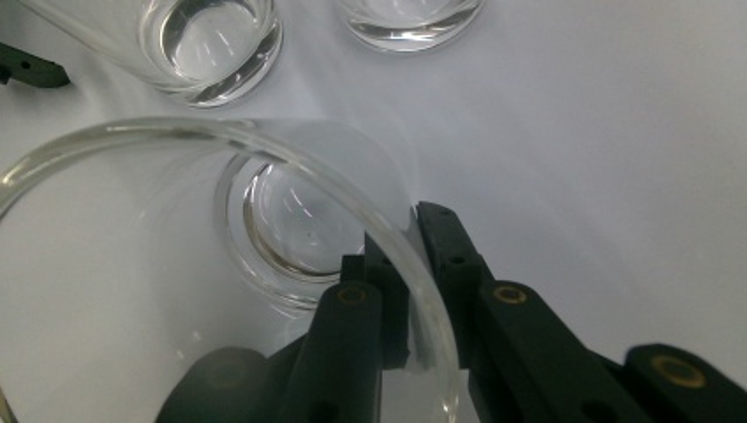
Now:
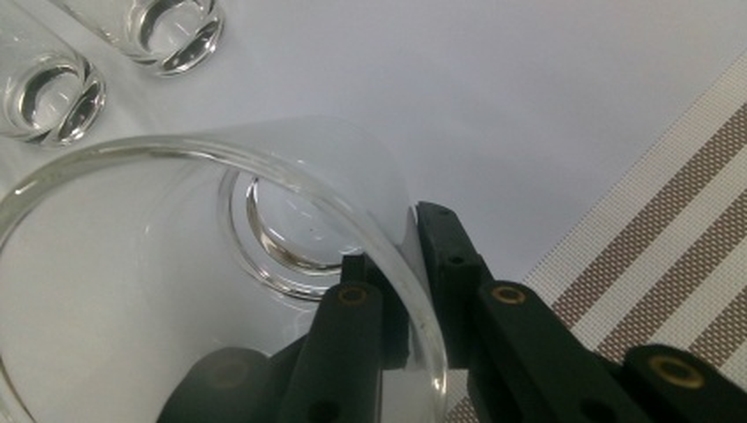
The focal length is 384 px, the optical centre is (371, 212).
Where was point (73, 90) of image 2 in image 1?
[235, 29]
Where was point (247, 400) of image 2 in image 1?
on the gripper
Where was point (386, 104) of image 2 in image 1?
[736, 216]
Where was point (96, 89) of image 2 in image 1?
[271, 38]
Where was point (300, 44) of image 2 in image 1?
[603, 70]
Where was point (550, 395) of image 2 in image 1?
on the gripper
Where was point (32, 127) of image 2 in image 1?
[168, 66]
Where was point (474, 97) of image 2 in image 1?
out of view
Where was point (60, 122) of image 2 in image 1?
[209, 71]
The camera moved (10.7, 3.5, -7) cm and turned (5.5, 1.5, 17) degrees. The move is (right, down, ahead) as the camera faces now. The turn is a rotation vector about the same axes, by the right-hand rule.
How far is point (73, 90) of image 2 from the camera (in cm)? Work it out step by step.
In image 1: (235, 29)
Lens distortion: small
Corrected for the turn = (235, 29) rotated by (-5.5, -1.5, -17) degrees = (187, 117)
Shift in x = 187 − 73 = 114 px
Pixels from centre = 187 − 371 = -184 px
Depth = (focal length × move right − pixels from centre × move ahead) / shift = (384 × 10.7 − (-184) × (-7)) / 114 = (4108.8 − 1288) / 114 = 2820.8 / 114 = 24.7 cm
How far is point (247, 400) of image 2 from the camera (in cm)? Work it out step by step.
In image 1: it moves with the camera, so can't triangulate
Depth ≈ 5.1 cm
